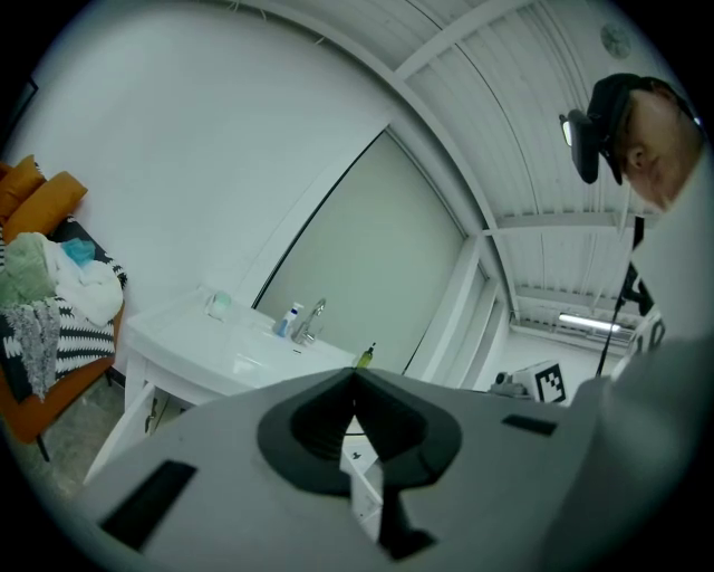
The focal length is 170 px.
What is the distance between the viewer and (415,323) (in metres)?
1.548

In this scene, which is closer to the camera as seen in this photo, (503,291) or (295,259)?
(295,259)

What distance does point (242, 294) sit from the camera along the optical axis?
67.9 centimetres

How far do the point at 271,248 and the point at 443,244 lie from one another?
1.633 metres

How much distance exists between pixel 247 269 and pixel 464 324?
2.515 metres

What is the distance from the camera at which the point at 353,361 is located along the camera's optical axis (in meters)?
0.945

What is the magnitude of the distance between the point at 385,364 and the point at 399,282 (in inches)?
29.59

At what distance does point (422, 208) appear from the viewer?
1427mm

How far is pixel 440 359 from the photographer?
5.094 ft

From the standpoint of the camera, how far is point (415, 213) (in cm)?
138.9

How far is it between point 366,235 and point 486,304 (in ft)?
7.302

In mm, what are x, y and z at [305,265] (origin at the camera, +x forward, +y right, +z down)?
(985, -299, -124)

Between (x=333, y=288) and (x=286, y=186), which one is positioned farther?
(x=333, y=288)

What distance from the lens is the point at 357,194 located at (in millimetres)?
1098

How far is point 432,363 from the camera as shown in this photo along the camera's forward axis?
4.922ft

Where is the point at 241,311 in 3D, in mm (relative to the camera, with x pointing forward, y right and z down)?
(649, -493, 110)

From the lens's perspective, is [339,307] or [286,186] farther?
[339,307]
